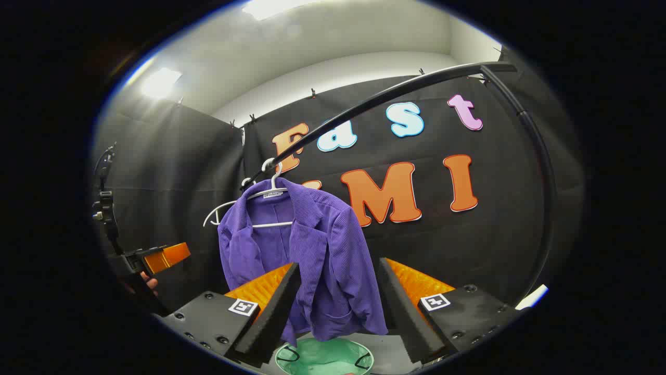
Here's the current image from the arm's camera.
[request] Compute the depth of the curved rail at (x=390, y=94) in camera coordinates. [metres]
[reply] around 0.181m
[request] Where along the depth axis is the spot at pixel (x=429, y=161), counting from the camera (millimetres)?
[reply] around 724mm
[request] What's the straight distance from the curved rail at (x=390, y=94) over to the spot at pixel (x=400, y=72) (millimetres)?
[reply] around 1692mm
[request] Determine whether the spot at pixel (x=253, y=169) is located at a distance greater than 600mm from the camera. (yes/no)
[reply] yes
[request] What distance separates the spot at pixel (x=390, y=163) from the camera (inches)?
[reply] around 31.2in
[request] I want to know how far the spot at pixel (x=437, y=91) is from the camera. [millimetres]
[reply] around 714mm
